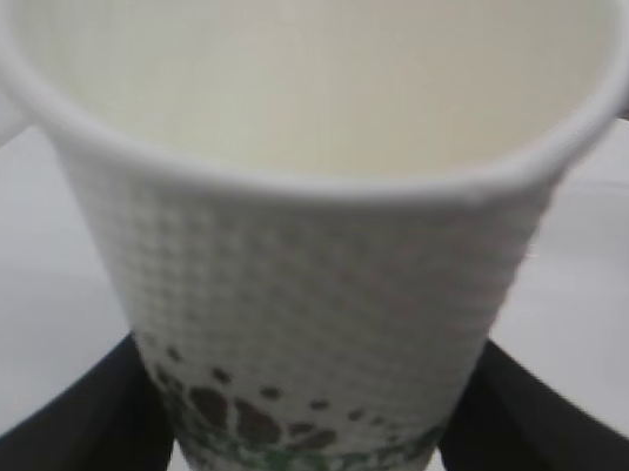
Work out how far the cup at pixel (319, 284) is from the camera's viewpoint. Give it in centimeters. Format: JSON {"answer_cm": 5.8}
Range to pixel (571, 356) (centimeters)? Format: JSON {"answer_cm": 35.4}
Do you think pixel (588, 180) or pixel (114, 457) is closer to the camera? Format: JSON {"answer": "pixel (114, 457)"}
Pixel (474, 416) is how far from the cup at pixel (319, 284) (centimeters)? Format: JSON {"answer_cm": 5.4}
